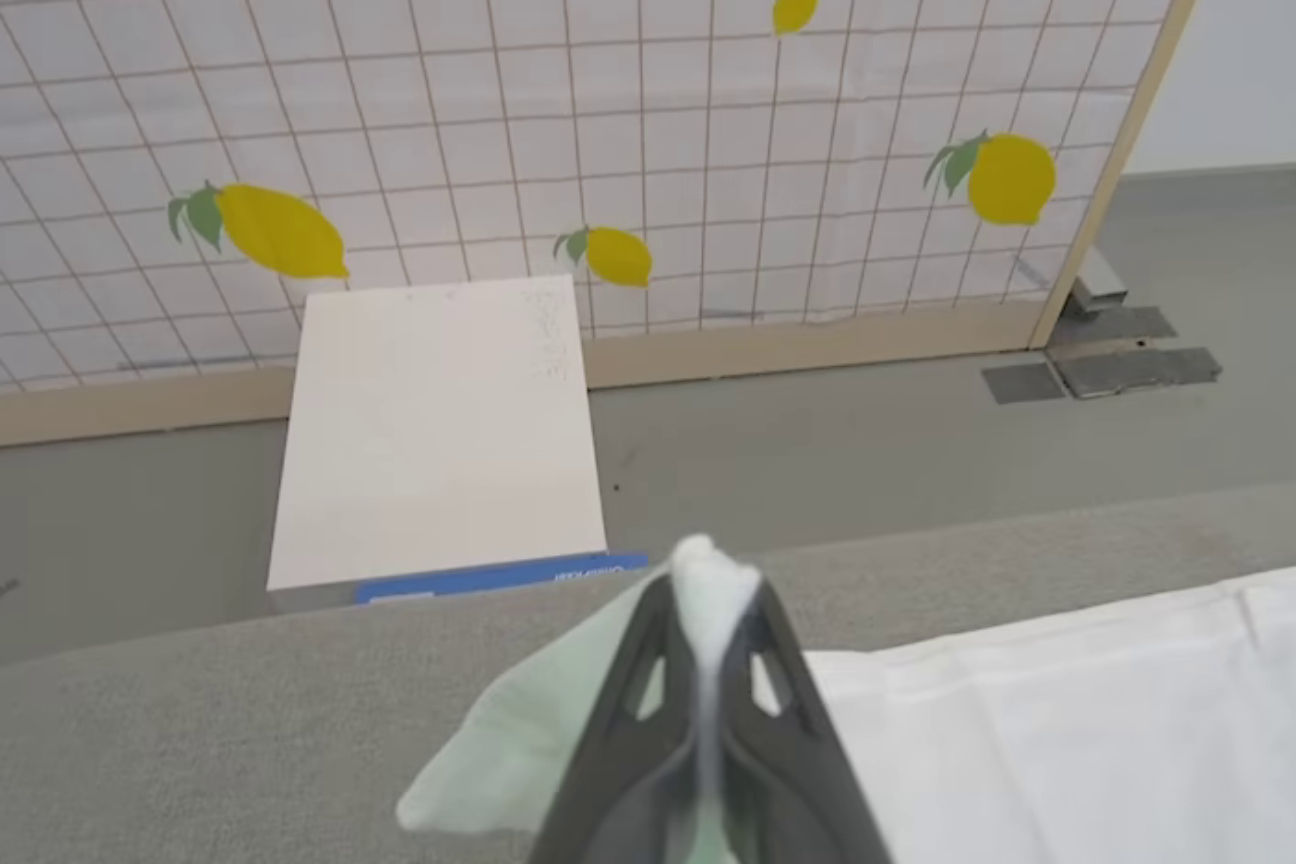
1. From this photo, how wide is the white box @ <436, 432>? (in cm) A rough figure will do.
22 centimeters or so.
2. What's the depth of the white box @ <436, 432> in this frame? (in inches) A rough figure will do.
27 inches.
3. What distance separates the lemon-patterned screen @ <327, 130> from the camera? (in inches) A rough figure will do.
The lemon-patterned screen @ <327, 130> sits about 25 inches away.
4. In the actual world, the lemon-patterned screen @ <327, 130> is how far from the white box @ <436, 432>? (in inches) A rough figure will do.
My estimate is 9 inches.
